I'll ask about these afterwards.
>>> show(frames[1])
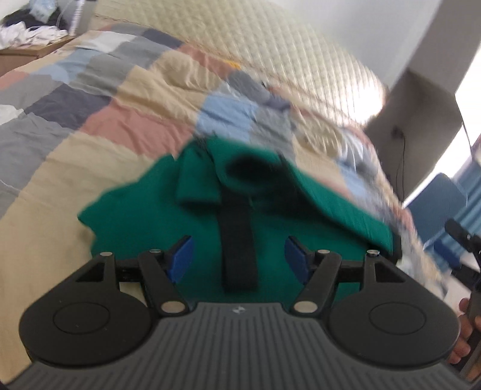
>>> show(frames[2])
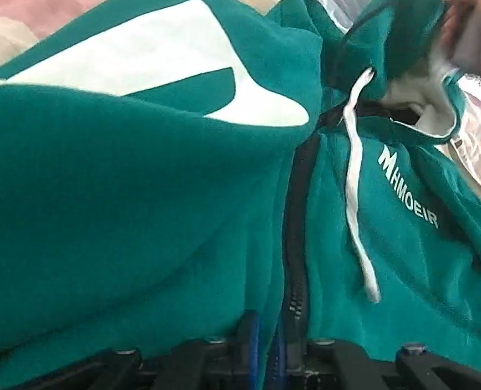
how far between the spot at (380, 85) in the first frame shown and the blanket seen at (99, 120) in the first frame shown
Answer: 152.3 cm
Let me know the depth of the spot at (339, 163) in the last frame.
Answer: 30.7 cm
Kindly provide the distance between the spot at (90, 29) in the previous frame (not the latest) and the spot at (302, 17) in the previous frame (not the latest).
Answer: 110.7 cm
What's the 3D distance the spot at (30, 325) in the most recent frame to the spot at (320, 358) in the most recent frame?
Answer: 7.4 cm
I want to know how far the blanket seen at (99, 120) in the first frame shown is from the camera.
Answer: 42.4 cm
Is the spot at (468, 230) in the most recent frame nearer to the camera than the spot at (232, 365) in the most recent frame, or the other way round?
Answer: the spot at (232, 365) in the most recent frame
